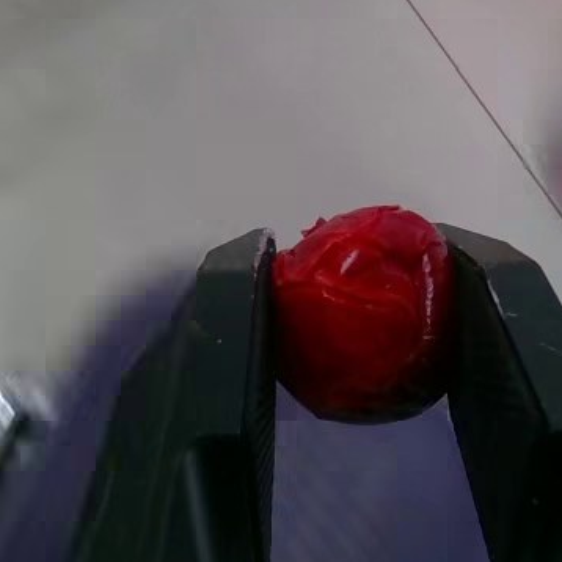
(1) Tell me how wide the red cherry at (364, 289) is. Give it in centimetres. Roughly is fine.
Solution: About 2 centimetres
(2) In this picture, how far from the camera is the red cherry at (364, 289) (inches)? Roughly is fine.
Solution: About 3 inches
